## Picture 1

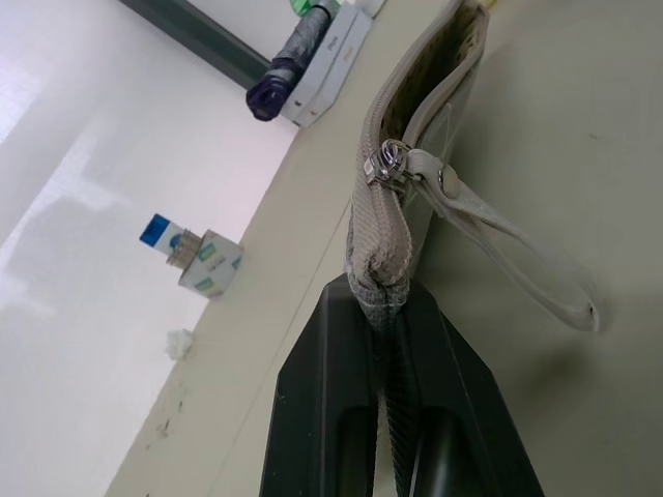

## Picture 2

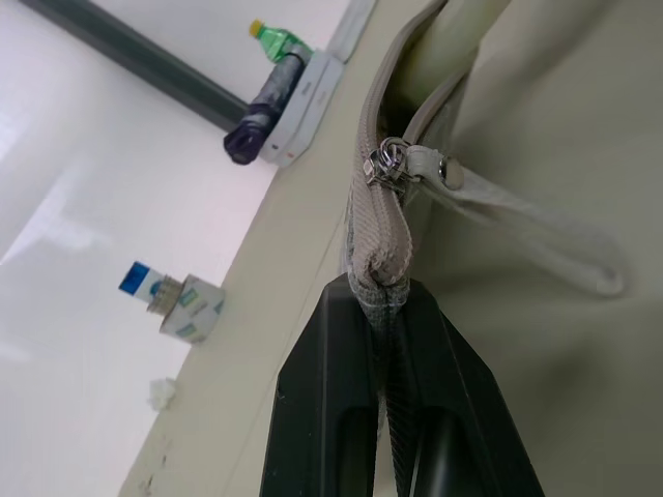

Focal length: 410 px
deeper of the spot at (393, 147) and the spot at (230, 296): the spot at (230, 296)
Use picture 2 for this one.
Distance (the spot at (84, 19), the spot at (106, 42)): 59 millimeters
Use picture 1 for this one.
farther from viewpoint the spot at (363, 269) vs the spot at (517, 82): the spot at (517, 82)
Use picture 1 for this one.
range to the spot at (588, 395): 92 millimeters
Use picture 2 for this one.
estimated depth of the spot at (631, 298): 100 millimeters
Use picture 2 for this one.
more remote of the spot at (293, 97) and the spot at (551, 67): the spot at (293, 97)
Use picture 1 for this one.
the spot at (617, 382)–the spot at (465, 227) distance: 47 millimeters
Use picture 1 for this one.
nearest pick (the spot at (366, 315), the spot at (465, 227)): the spot at (366, 315)
